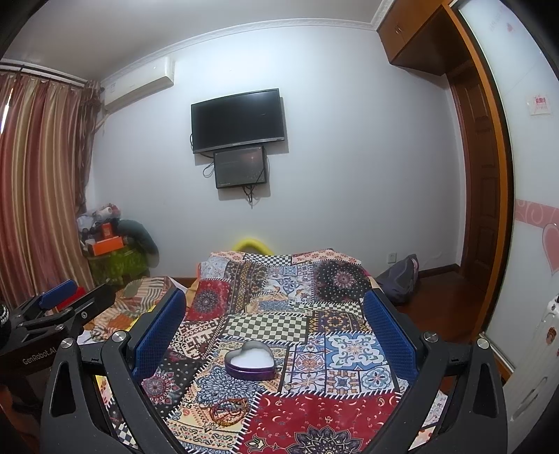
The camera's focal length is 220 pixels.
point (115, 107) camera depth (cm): 157
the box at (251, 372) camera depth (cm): 34
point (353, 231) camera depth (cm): 168
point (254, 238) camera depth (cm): 175
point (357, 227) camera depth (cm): 167
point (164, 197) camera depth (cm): 173
